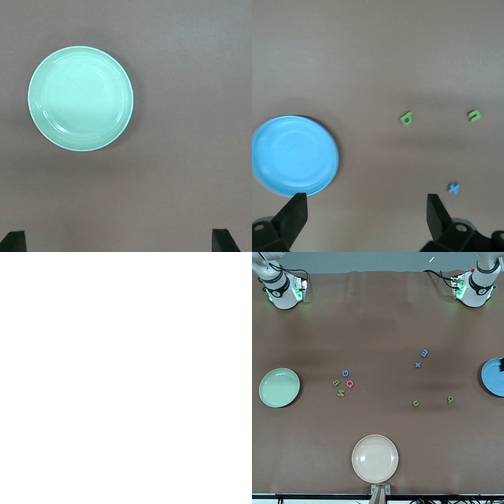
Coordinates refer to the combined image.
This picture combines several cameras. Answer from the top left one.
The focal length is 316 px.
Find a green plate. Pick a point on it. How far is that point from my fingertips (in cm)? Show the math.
Where the fingertips would meet: pixel (119, 235), depth ≈ 16.4 cm
Green plate: pixel (79, 98), depth ≈ 61.1 cm
Forward = object depth - fingertip depth = 61.1 - 16.4 = 44.7 cm
Right of the fingertips ≈ -10.6 cm
Down from the fingertips ≈ -10.3 cm
Straight-line distance = √(forward² + right² + down²) = √(44.7² + (-10.6)² + (-10.3)²) = 47.1 cm
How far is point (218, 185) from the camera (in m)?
0.641
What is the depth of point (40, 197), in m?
0.649
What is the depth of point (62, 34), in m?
0.596
